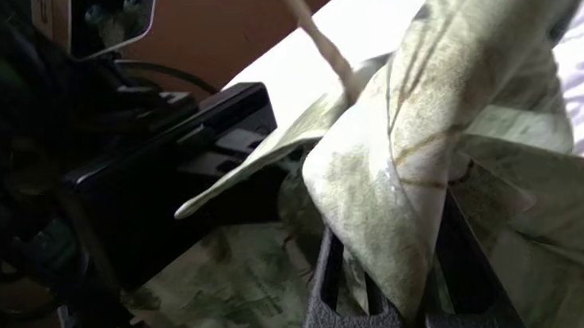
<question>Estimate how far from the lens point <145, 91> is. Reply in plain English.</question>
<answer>From the viewpoint of this photo, point <145, 91> is 0.236 meters away.</answer>
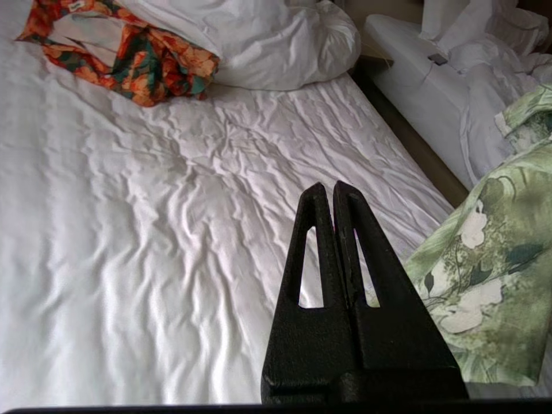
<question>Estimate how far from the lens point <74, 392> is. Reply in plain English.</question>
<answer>From the viewpoint of this photo, point <74, 392> is 0.459 meters away.</answer>
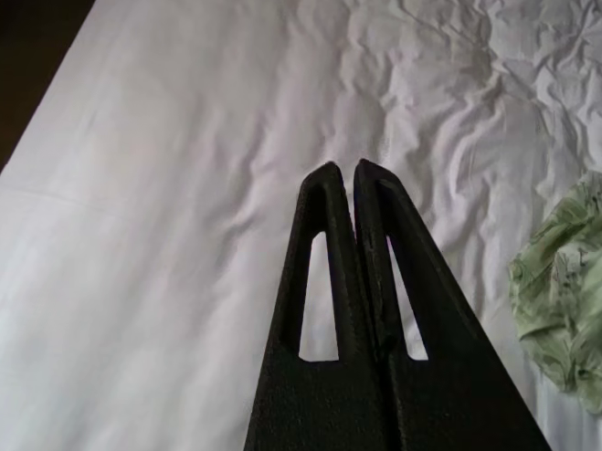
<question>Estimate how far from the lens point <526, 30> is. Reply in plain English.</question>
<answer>From the viewpoint of this photo, point <526, 30> is 0.753 meters away.</answer>
